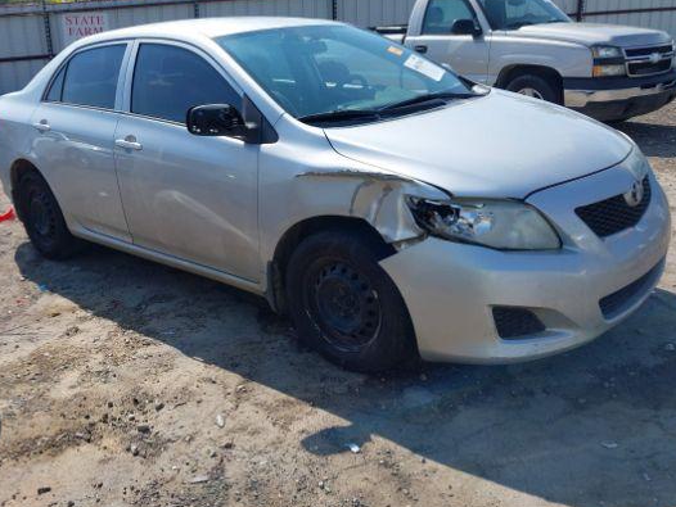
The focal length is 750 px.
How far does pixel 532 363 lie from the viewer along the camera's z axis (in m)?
3.87

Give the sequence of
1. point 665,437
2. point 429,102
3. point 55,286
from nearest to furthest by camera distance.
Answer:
point 665,437 < point 429,102 < point 55,286

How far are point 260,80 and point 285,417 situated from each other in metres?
1.79

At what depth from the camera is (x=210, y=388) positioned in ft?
12.5

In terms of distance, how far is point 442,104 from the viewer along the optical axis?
4254mm

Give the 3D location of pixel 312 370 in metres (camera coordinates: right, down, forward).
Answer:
(-0.13, 0.61, 3.91)

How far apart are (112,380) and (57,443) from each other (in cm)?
57

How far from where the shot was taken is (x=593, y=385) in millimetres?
3647

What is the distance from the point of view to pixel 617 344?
4.00 metres

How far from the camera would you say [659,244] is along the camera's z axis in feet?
12.1

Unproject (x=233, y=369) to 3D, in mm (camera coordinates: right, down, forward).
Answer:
(-559, 616, 4001)

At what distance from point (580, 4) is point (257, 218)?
15.8 meters

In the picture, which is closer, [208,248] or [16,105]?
[208,248]

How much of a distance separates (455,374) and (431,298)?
68 cm

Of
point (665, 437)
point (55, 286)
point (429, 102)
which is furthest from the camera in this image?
point (55, 286)

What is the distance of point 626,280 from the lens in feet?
11.2

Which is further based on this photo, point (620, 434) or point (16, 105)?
point (16, 105)

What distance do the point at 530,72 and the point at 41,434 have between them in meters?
7.25

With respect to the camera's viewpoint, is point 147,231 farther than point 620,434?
Yes

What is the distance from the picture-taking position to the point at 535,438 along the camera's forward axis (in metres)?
3.27

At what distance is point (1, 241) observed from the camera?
21.1 feet

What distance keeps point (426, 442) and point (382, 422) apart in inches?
9.4

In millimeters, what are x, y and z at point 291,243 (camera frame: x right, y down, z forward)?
(-244, -54, 3888)
